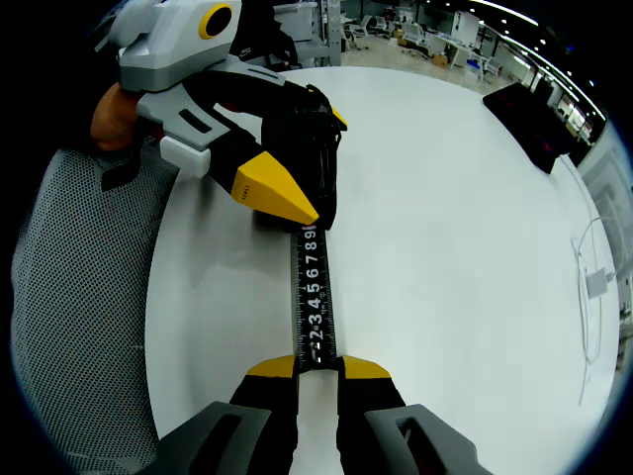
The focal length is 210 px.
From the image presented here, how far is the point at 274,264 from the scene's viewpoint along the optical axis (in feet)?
0.505

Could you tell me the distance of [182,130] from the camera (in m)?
0.077

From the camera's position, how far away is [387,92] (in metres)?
0.252

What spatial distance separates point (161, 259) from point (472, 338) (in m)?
0.282

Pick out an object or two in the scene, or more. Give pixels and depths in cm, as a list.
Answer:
- case (308, 148): 11.1 cm
- numbered blade (315, 308): 11.9 cm

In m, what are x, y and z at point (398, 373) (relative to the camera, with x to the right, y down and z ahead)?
(0.055, 0.084, 0.119)

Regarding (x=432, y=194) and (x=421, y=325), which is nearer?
(x=421, y=325)

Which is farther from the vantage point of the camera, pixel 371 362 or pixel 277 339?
pixel 277 339

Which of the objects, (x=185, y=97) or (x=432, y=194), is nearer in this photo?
(x=185, y=97)

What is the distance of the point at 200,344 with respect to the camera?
13.2cm

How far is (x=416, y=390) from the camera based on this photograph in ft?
0.369

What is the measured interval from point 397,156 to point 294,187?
0.462ft

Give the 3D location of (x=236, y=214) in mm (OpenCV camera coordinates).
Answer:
(-71, -33, 174)

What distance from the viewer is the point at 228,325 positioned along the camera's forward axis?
138mm

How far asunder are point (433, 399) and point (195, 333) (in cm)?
18.8

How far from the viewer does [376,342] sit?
128 mm

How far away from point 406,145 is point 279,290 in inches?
7.81

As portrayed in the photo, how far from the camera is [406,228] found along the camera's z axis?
0.159 metres
